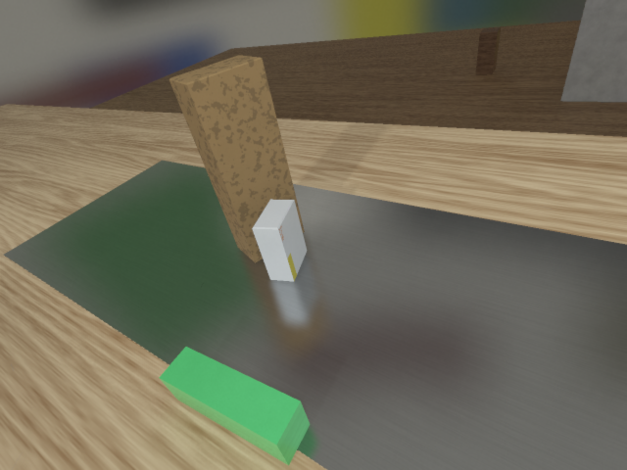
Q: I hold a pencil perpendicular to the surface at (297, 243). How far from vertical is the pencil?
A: 90°
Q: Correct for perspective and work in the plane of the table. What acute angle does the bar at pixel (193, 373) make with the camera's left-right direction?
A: 29°
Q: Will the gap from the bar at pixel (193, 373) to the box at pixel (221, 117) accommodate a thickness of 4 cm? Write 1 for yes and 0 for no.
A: 1
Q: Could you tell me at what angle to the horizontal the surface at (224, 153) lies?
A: 90°
